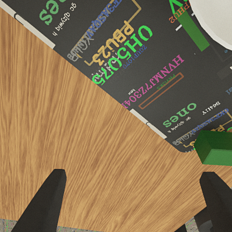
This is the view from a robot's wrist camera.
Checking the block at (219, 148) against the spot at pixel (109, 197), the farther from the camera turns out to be the spot at pixel (109, 197).
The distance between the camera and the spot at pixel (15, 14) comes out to 15.4 cm.
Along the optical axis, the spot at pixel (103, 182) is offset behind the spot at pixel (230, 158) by 8.3 cm.
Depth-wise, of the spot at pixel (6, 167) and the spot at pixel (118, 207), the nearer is the spot at pixel (6, 167).
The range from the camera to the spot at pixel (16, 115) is 21.6 cm.
